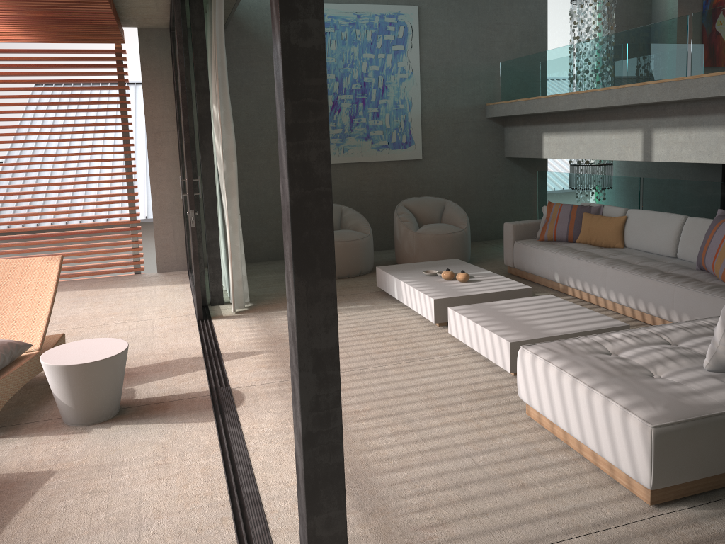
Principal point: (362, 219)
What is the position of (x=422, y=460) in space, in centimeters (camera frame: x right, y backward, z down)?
(29, -300, 115)

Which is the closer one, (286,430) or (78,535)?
(78,535)

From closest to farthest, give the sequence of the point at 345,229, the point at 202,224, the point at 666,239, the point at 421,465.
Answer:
the point at 421,465 → the point at 666,239 → the point at 345,229 → the point at 202,224

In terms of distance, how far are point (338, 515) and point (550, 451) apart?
1.56 meters

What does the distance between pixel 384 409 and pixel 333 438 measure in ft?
6.04

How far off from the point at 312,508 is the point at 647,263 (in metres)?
4.33

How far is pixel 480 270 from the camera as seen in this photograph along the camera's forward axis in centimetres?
596

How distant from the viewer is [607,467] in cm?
277

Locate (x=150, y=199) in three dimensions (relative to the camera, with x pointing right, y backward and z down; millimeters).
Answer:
(-3702, -10923, -350)

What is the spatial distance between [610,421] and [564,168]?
7.35 m

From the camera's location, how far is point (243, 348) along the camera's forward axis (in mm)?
4727

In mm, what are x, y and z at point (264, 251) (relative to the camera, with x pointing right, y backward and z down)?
(-1279, -8163, 422)

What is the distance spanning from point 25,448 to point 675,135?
19.2 ft

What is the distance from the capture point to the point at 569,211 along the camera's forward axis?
648 cm

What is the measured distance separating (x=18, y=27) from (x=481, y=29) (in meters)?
5.72

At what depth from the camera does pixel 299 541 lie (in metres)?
2.42

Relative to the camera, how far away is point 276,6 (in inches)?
65.2

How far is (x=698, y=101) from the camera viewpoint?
18.8 feet

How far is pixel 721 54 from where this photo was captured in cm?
536

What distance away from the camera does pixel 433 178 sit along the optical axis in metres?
8.77

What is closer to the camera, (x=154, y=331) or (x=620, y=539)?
(x=620, y=539)

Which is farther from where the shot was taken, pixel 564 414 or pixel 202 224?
pixel 202 224

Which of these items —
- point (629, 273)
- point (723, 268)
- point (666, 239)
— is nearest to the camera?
point (723, 268)
